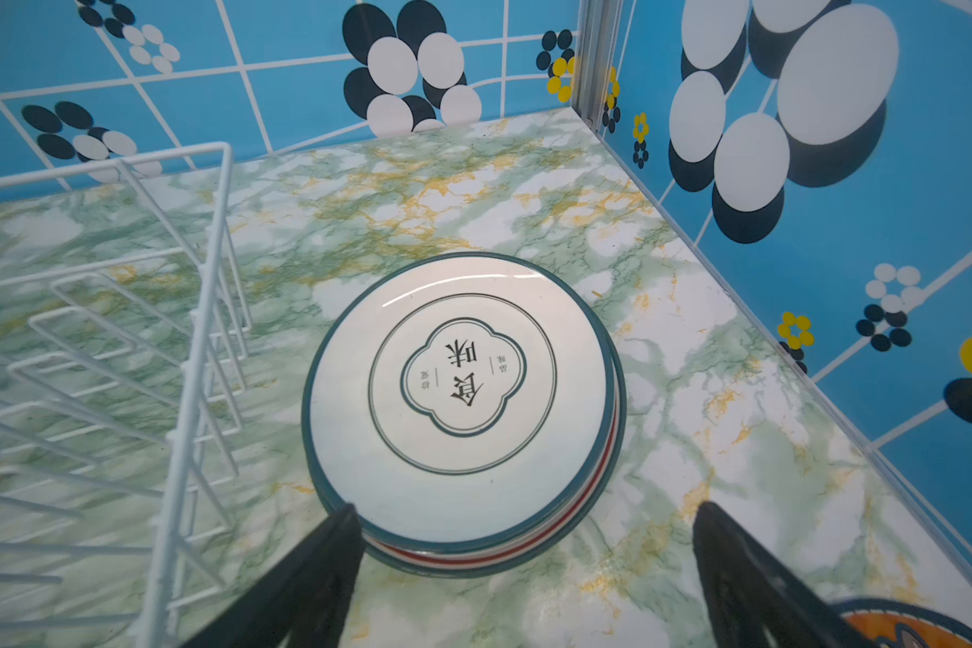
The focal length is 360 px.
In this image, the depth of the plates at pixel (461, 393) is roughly 22 cm.
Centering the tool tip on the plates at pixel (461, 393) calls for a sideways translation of 4 cm left.
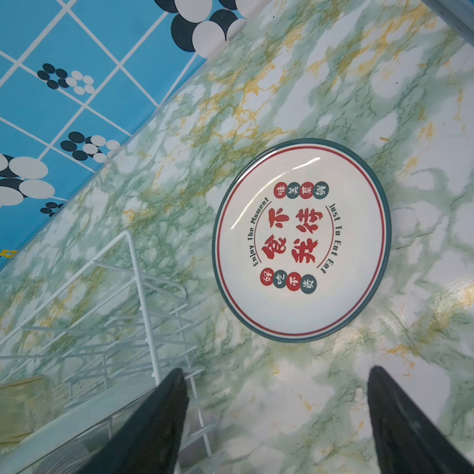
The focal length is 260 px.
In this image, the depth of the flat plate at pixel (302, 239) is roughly 28 cm.
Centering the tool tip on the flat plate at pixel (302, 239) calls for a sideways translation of 3 cm right.
